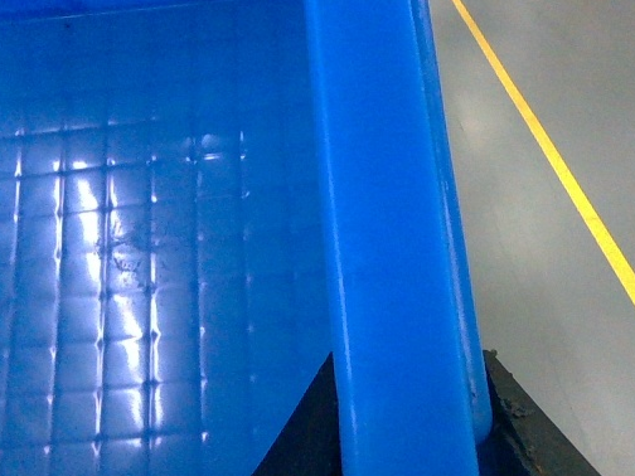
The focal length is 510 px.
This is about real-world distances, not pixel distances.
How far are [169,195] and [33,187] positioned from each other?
6.9cm

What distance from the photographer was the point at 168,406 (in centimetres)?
21.8

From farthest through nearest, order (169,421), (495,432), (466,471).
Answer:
(169,421)
(495,432)
(466,471)

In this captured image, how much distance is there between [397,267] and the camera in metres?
0.067

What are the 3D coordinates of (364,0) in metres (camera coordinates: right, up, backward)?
(0.007, 0.037, -0.078)

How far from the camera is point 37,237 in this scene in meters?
0.250

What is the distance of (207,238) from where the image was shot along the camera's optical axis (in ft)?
0.777

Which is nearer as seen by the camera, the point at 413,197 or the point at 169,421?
the point at 413,197

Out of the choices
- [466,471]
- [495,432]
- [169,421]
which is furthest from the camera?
[169,421]

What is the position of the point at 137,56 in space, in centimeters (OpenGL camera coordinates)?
(-9.1, 9.3, -26.5)

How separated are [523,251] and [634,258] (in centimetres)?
32.4

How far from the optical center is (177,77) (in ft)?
0.851

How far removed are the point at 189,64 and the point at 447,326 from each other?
23.3 centimetres

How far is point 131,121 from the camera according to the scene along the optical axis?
25.7 centimetres

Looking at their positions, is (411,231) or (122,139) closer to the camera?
(411,231)

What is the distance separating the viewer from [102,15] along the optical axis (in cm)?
27.2

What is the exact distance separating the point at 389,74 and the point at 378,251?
0.027m

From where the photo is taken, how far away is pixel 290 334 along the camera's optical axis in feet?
0.720

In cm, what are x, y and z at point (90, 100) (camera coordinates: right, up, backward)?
(-11.4, 6.9, -26.3)

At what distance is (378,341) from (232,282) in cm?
17.1

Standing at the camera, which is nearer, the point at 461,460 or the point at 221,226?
the point at 461,460

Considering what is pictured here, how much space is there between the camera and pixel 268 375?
216 mm

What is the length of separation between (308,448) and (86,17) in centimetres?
27.6
